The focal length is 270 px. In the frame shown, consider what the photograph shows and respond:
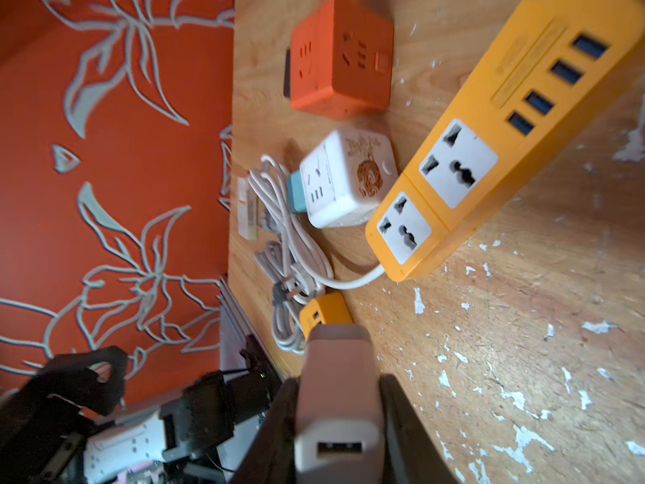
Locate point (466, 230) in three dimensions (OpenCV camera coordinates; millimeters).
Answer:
(88, -6, 159)

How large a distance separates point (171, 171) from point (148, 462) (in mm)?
460

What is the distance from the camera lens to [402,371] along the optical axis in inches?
8.83

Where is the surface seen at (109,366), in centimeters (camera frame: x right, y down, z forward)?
(-19.0, 10.4, 25.9)

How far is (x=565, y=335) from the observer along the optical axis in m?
0.131

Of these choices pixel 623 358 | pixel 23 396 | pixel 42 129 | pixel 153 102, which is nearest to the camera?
pixel 623 358

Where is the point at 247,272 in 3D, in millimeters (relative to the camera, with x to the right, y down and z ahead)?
(-143, 54, 536)

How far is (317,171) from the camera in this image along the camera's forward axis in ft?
0.682

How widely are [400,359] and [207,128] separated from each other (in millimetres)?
567

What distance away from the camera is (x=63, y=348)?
1.873 feet

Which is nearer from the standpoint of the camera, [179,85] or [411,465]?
[411,465]

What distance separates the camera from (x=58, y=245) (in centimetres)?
51.3

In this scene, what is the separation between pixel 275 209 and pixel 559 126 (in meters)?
0.268

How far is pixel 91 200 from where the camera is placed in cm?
51.8

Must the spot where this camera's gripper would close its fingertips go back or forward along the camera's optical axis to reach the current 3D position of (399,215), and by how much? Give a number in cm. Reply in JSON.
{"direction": "forward", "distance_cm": 8.2}

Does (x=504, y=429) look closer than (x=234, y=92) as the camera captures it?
Yes

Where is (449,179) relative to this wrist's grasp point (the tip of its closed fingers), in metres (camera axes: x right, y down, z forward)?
(0.064, -0.082, 0.051)

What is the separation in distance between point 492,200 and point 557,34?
0.069 m

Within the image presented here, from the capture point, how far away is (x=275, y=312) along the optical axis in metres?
0.336

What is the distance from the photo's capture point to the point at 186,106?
55.2 cm

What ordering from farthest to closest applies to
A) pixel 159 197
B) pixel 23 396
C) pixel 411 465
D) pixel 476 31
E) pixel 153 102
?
pixel 159 197 → pixel 153 102 → pixel 23 396 → pixel 476 31 → pixel 411 465

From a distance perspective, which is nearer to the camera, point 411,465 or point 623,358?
point 411,465

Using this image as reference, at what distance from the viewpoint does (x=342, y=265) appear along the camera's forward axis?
11.18 inches

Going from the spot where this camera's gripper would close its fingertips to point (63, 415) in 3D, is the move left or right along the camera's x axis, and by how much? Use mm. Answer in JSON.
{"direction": "left", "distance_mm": 227}

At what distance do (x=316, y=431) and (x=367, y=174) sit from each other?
15.5 cm

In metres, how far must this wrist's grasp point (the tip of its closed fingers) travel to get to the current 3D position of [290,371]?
0.334

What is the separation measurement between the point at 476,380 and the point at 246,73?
513 millimetres
